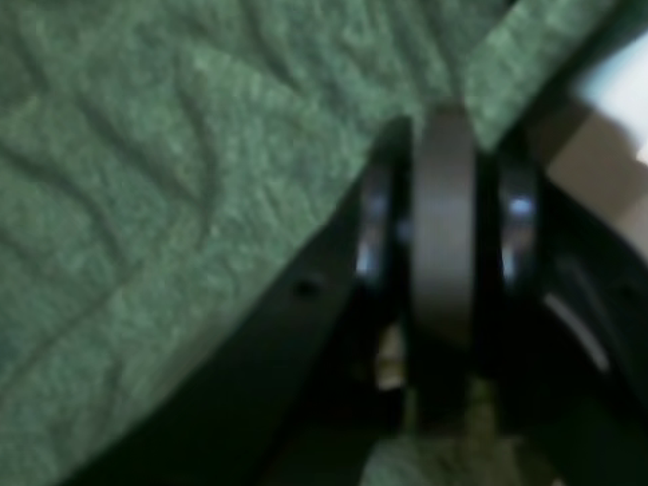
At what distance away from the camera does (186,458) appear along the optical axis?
6.4 cm

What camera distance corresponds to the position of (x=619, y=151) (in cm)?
10.4

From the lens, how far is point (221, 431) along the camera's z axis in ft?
0.22

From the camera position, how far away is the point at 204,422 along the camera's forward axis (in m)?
0.07

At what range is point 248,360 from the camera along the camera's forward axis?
76 millimetres

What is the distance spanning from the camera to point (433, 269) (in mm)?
89
